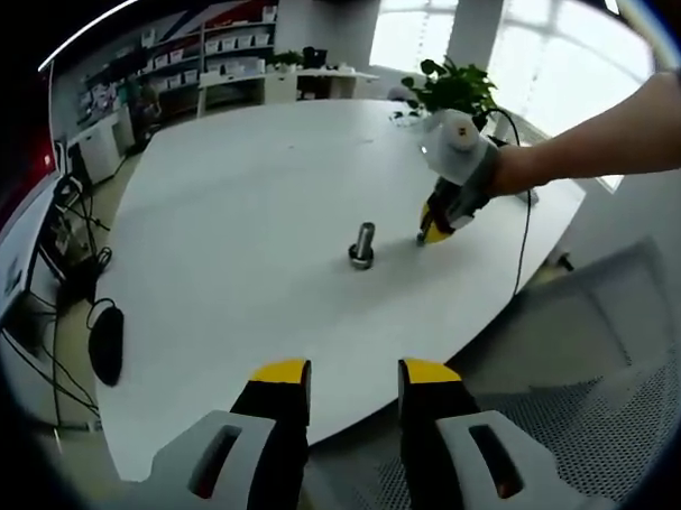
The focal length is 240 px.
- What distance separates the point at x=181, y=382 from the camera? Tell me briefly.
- 19.9 cm.
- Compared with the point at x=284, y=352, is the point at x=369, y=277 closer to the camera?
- No.
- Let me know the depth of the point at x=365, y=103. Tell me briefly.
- Depth: 107.5 cm.
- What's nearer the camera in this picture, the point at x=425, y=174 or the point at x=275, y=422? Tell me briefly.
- The point at x=275, y=422 is nearer.
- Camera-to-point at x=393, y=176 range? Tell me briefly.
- Roughly 52.3 cm from the viewpoint.
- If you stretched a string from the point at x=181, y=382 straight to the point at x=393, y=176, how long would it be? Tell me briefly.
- I'd say 55.4 cm.
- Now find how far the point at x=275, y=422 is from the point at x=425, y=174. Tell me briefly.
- My estimate is 61.0 cm.
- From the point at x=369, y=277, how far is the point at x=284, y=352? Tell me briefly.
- roughly 15.2 cm
